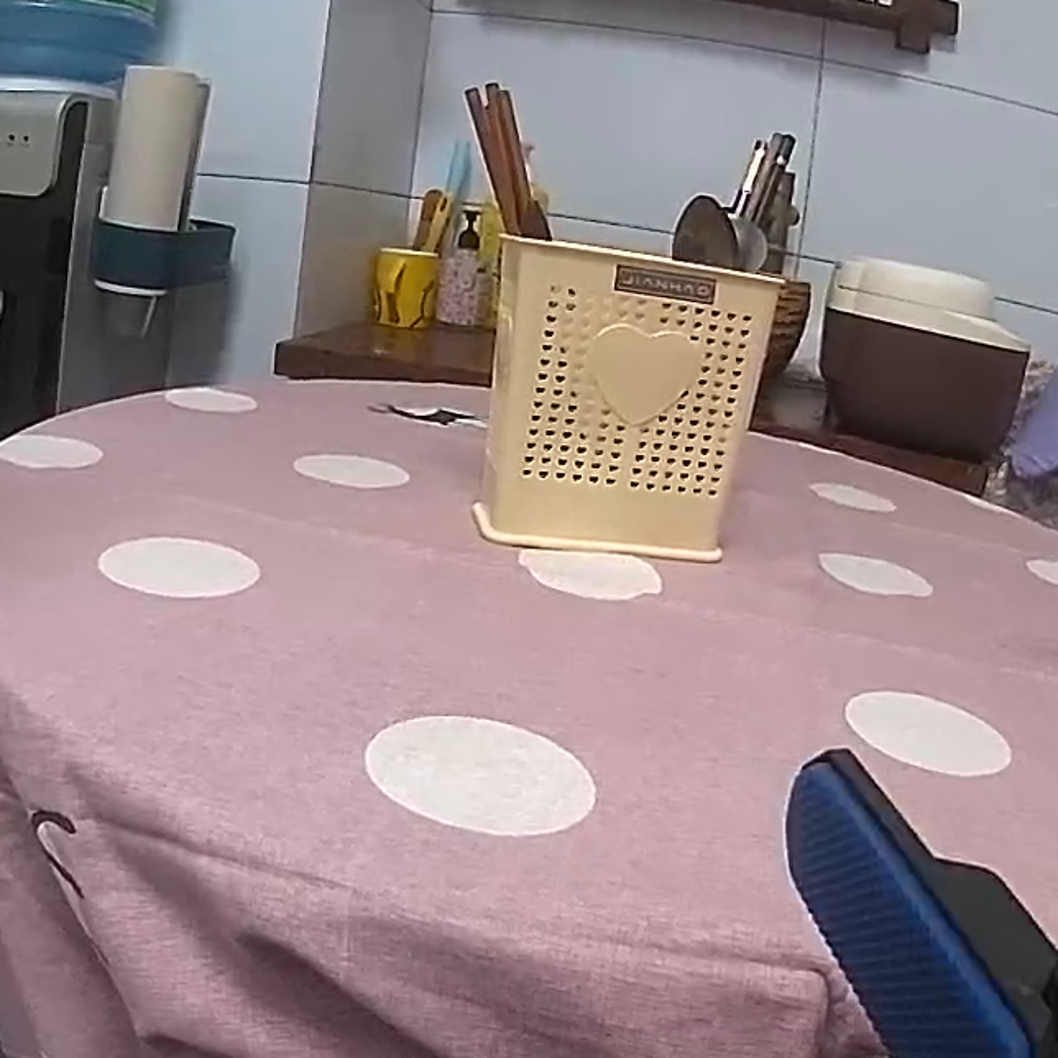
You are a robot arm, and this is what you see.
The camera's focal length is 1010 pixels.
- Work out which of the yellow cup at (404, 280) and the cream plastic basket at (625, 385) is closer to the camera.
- Between the yellow cup at (404, 280) and the cream plastic basket at (625, 385), the one that comes first in depth is the cream plastic basket.
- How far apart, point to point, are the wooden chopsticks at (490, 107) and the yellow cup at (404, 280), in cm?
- The distance separating the wooden chopsticks at (490, 107) and the yellow cup at (404, 280) is roughly 83.1 cm.
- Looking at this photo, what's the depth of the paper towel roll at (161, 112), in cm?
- The paper towel roll at (161, 112) lies at roughly 94.2 cm from the camera.
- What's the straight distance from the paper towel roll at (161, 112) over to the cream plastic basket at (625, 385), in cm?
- The cream plastic basket at (625, 385) lies at a distance from the paper towel roll at (161, 112) of about 64.8 cm.
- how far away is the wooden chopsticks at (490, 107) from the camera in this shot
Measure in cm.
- The depth of the wooden chopsticks at (490, 107) is 52.5 cm.
